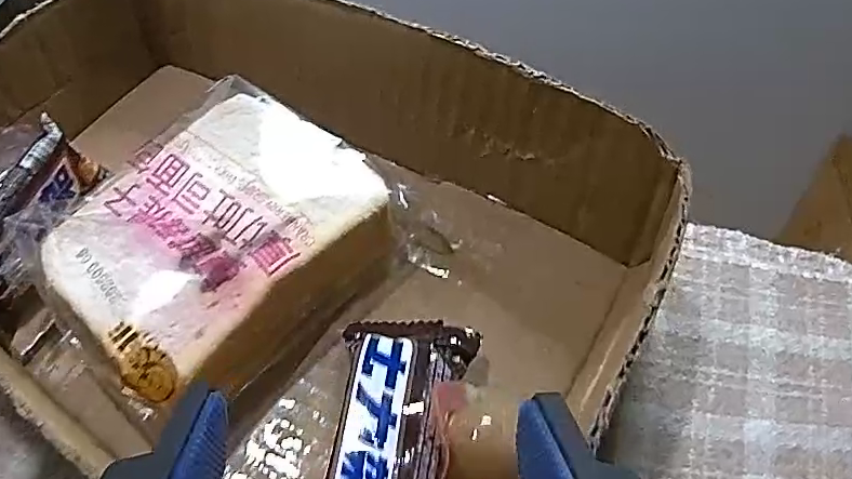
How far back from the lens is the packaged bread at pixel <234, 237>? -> approx. 20 cm
